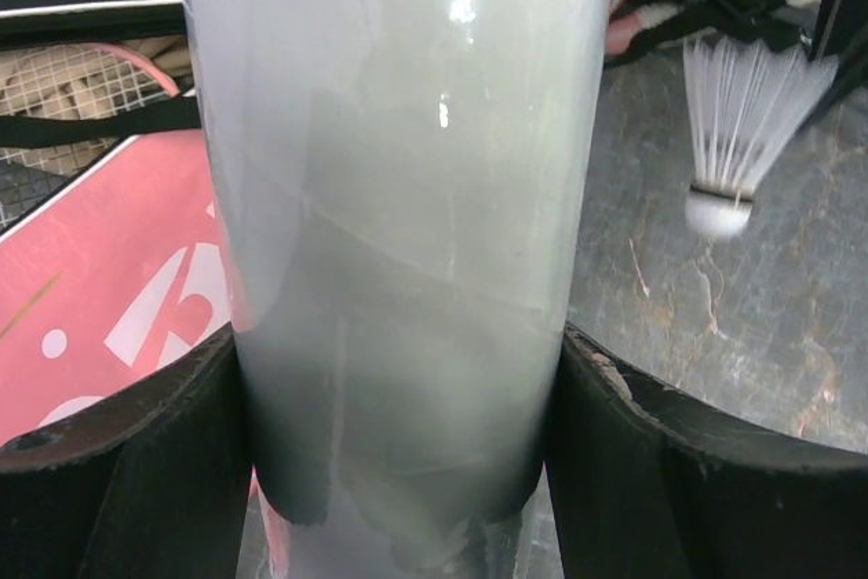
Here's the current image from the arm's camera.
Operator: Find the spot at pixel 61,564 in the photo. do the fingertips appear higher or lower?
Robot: The fingertips are higher in the photo.
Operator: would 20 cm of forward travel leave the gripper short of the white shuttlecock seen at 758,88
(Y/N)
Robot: N
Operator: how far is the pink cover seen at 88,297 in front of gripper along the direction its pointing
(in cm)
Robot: Estimated 10.6 cm.
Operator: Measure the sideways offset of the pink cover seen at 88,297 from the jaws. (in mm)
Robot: Maybe 172 mm left.
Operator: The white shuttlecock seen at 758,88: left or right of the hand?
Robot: Should be right.
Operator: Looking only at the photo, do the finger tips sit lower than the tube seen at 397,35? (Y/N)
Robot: Y.
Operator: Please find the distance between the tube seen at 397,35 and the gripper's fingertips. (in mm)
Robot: That's about 91 mm.
